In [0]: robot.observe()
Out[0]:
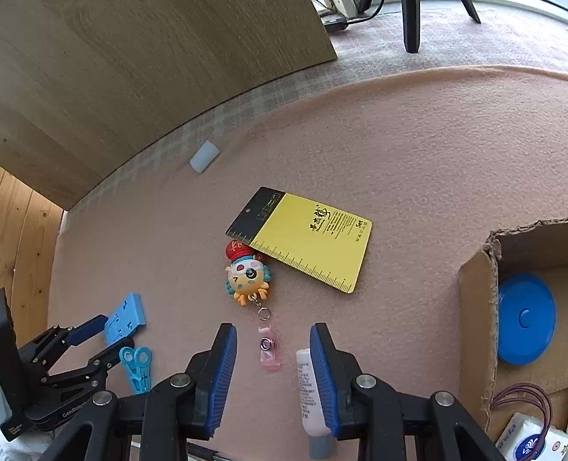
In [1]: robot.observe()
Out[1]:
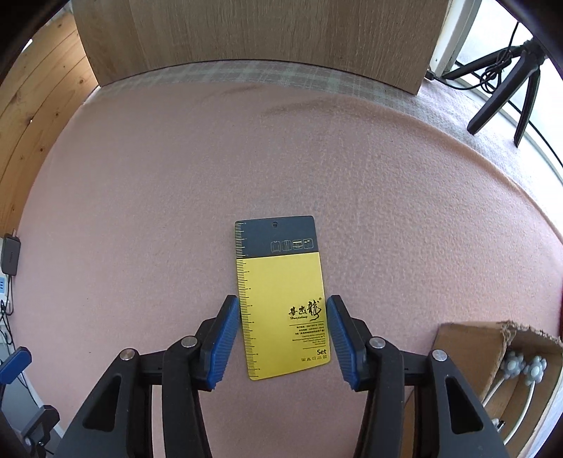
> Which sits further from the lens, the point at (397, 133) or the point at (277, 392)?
The point at (397, 133)
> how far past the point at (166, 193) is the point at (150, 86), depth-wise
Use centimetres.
4.7 centimetres
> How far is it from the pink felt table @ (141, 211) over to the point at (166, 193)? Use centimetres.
2.6 centimetres
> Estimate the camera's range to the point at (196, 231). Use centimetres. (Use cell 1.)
13.6 centimetres
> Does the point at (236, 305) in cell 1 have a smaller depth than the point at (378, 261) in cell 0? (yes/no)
Yes
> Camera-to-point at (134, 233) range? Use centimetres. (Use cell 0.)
25.8 centimetres
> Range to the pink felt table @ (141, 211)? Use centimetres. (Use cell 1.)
14.3 centimetres
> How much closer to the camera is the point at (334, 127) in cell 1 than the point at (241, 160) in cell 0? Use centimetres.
7.2 centimetres
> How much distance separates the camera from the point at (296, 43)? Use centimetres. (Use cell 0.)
20.8 centimetres
